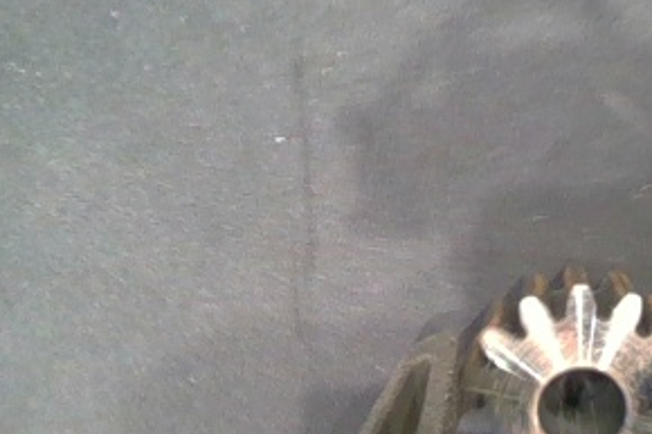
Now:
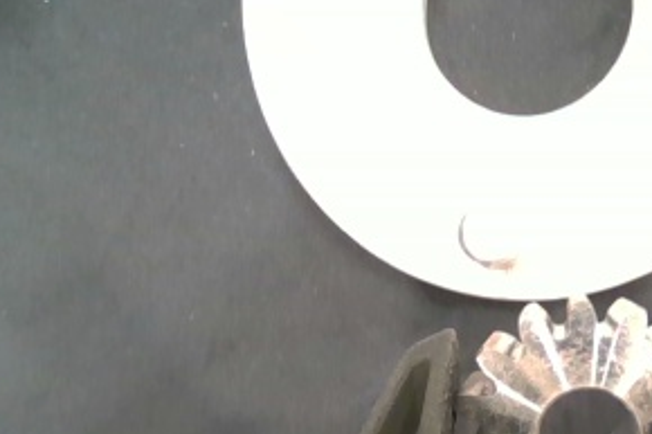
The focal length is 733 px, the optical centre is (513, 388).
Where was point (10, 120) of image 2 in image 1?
out of view
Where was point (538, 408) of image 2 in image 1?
moved
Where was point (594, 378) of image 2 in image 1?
moved
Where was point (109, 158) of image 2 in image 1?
out of view
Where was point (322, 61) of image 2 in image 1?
out of view
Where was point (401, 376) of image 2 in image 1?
on the gripper
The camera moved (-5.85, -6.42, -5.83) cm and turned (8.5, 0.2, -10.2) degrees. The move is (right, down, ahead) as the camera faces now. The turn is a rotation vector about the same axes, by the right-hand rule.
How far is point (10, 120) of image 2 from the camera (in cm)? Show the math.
In image 1: out of view, so can't triangulate
Depth ~ 19.3 cm
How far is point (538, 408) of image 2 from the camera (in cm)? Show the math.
In image 1: it moved, so can't triangulate
Depth ~ 11.0 cm
